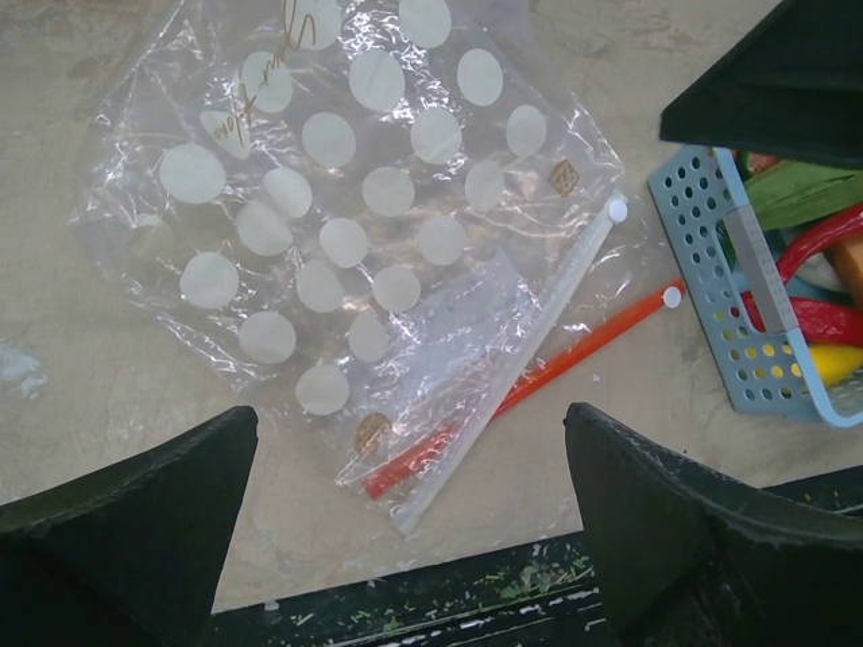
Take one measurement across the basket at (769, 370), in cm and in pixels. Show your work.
Physical span ≈ 19.5 cm
Edge pixels: (662, 166), (816, 418)
Apparent span = √((816 - 662)² + (418 - 166)²) = 295 px
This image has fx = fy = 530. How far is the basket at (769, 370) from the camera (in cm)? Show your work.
Distance from the camera = focal length × physical span / apparent span = 530 × 19.5 / 295 = 35.0 cm
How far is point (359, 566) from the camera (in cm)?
30.7
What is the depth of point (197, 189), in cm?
25.0
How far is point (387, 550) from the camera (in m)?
0.312
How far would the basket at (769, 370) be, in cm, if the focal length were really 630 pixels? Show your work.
Distance from the camera = focal length × physical span / apparent span = 630 × 19.5 / 295 = 41.6 cm
